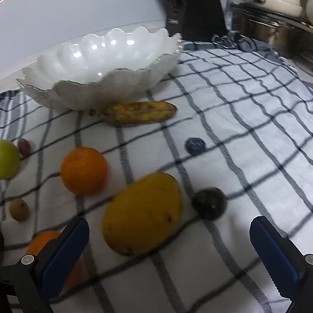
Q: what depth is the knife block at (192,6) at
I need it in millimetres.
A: Maybe 356 millimetres.
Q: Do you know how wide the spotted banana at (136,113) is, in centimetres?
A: Just about 2.9 centimetres.
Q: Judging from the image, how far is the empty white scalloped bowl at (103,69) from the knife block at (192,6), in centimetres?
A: Straight line: 26.2 centimetres.
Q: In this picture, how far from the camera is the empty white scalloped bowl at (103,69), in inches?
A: 13.8 inches or so.
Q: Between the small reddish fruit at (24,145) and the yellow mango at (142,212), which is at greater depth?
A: The small reddish fruit.
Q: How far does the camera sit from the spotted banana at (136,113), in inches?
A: Roughly 8.6 inches.
